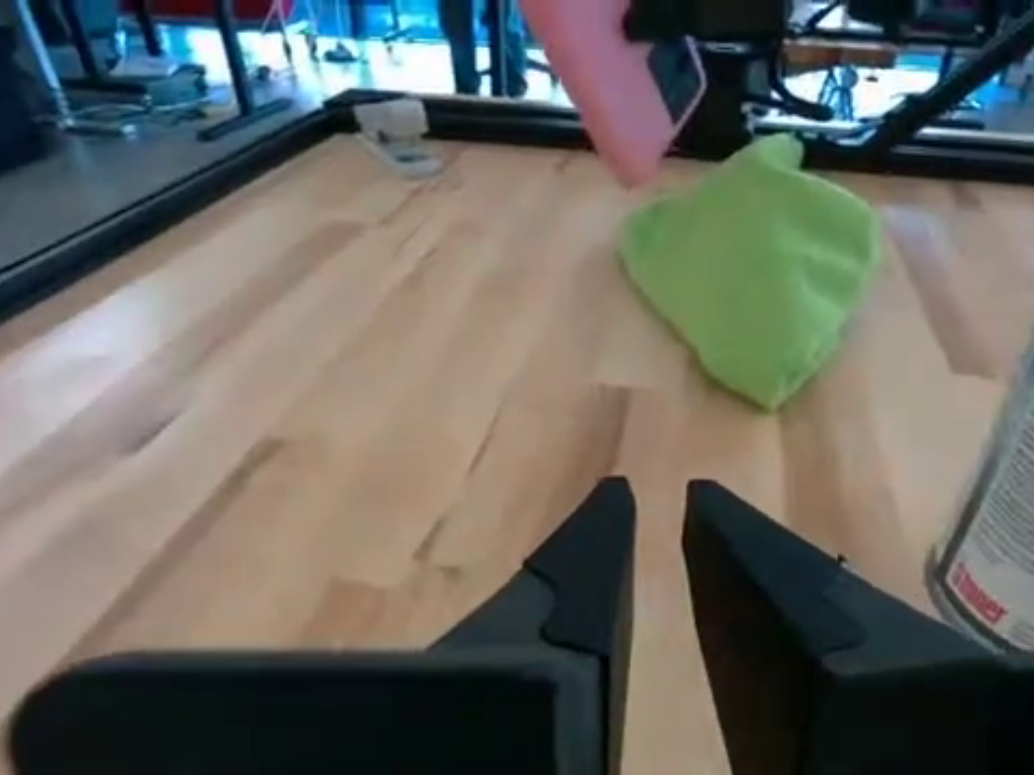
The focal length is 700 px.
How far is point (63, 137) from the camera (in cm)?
295.6
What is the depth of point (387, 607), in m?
0.232
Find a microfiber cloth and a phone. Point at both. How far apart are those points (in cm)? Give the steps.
Microfiber cloth: at (747, 251), depth ≈ 35.4 cm
Phone: at (635, 83), depth ≈ 29.9 cm
Offset in the image plane ≈ 8.5 cm
Depth offset = 35.4 - 29.9 = 5.5 cm
Total distance = √(offset in the image plane² + depth offset²) = √(8.5² + 5.5²) = 10.1 cm
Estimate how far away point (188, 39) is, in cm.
345.4
